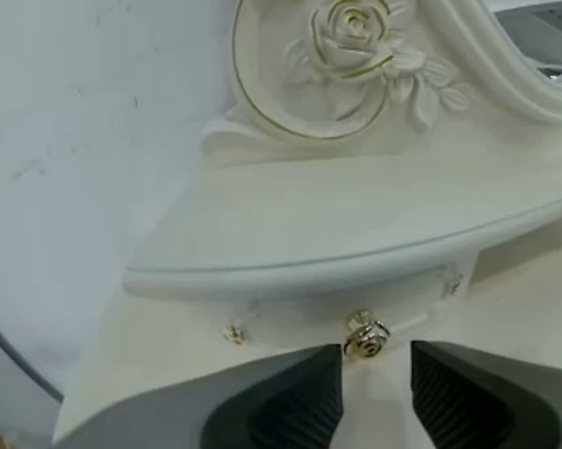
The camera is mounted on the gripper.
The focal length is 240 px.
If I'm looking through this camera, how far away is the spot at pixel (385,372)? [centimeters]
13.1 centimeters

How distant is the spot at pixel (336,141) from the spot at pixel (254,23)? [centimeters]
11.4 centimeters

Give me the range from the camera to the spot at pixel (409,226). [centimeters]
11.2 centimeters

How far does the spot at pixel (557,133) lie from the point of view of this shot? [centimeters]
17.5 centimeters

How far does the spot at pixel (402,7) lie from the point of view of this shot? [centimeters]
14.3 centimeters

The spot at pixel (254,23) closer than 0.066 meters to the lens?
No

